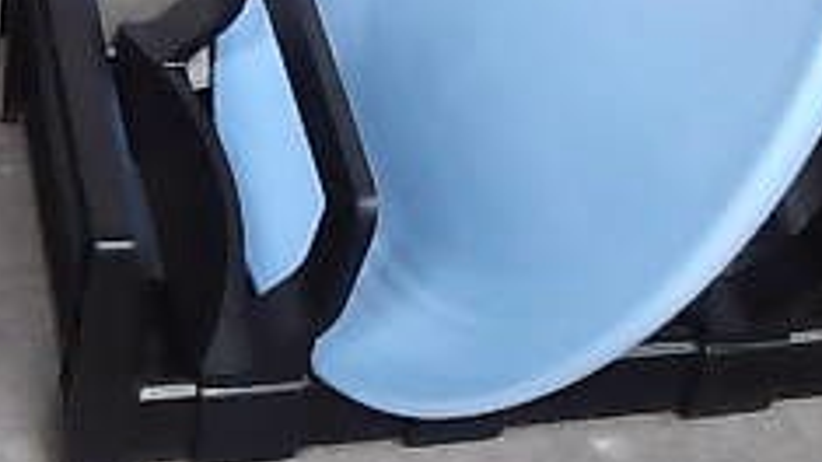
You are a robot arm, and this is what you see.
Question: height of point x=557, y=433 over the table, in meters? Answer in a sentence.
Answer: Its height is 0.000 m.

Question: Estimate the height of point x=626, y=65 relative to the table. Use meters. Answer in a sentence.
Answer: Its height is 0.098 m.

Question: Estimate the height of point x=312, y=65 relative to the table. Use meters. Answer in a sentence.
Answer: It's 0.077 m up.

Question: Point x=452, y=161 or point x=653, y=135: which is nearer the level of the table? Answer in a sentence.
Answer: It's point x=452, y=161.

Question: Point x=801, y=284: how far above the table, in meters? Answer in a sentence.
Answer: It's 0.034 m up.

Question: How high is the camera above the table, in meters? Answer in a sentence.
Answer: It's 0.300 m up.

